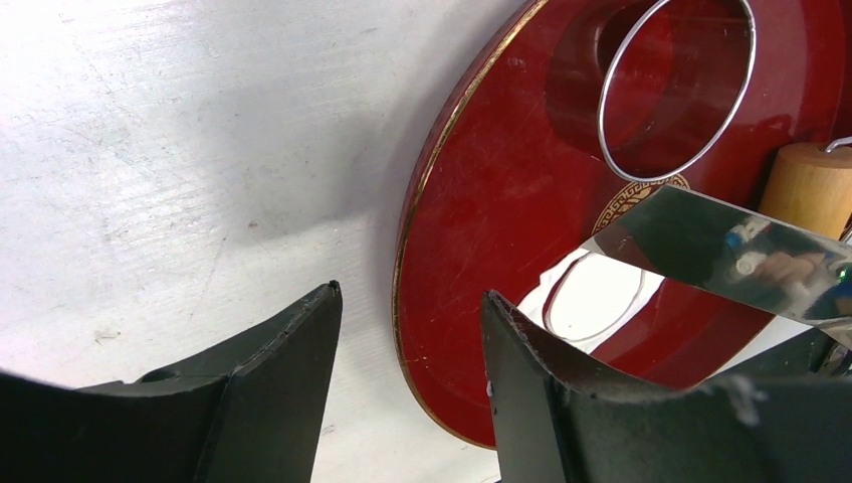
fingertips to the small wooden cylinder located at 806,200 along approach axis	8.9 centimetres
the small wooden cylinder located at 806,200 lateral side	right
